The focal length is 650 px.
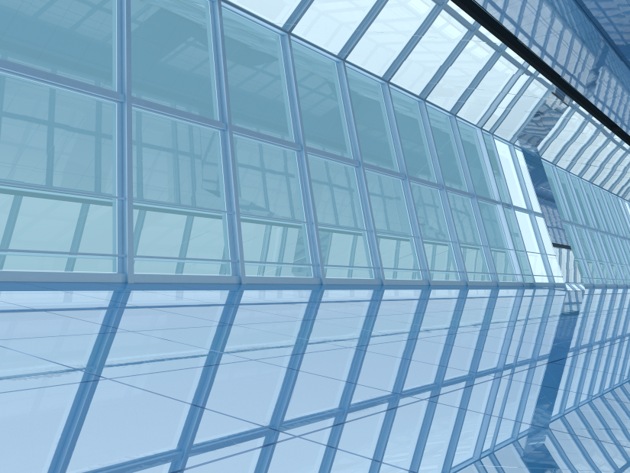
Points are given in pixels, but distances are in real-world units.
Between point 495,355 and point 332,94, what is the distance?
39.9 metres

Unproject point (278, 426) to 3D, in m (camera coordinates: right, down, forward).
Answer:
(-0.13, 0.63, 2.64)

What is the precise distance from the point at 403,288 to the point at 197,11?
147ft

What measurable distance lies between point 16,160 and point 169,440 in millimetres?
59376

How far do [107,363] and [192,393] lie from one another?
66 cm

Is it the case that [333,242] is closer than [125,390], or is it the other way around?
[125,390]

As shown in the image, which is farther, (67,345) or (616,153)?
(616,153)

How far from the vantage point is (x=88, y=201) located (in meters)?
53.9

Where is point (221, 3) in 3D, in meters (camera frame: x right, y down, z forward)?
(-1.63, -3.84, 10.56)

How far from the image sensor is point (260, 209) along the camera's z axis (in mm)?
45381

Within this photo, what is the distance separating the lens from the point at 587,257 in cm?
4621

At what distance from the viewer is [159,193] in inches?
2014

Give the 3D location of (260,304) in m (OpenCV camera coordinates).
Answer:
(-0.54, 0.63, 7.02)

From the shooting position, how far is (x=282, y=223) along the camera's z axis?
43909 mm

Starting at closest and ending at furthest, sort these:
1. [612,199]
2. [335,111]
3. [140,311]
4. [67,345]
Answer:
[67,345] < [140,311] < [612,199] < [335,111]

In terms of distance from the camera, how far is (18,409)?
2.53 metres

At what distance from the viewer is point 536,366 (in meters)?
4.66

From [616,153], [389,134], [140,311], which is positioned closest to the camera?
[140,311]

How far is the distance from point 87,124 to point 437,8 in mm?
51217

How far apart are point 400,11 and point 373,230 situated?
5.43 meters

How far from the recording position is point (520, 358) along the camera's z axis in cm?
494

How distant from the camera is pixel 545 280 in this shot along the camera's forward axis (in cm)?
1971
